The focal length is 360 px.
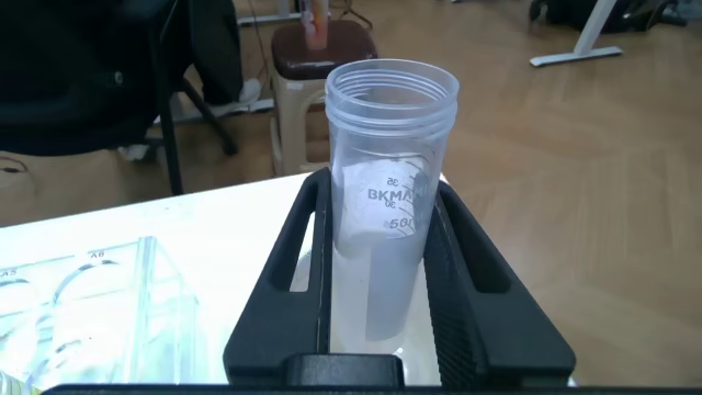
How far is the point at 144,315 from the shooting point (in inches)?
8.55

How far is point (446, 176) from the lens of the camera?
50.92 inches

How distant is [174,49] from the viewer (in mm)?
840

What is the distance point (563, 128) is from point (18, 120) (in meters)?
1.76

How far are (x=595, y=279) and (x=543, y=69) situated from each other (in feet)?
4.07

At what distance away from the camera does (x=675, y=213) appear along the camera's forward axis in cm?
119.0

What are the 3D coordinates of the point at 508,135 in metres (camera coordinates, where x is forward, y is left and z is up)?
(1.456, -0.657, 0.270)

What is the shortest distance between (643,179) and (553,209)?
421 millimetres

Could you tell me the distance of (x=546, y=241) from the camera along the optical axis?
43.44 inches

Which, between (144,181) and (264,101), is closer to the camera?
(144,181)

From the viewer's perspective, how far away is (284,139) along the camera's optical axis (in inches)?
41.02

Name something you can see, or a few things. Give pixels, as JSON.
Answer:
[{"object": "tube", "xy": [391, 209]}]

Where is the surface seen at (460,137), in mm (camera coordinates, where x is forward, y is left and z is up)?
(1448, -455, 259)

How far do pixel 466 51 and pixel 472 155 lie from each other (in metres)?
0.87

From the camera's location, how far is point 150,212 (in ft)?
0.89

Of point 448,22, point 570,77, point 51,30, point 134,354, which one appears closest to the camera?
point 134,354

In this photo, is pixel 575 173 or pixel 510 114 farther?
pixel 510 114

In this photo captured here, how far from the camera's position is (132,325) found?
0.21m
